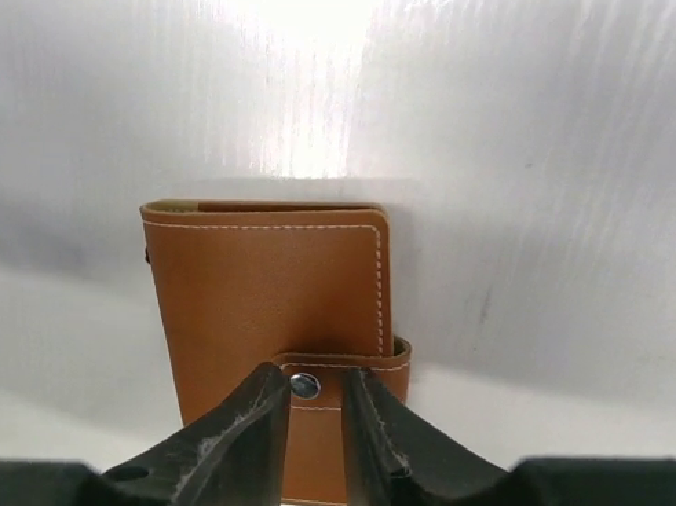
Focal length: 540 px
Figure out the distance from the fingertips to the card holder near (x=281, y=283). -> 2.9 cm
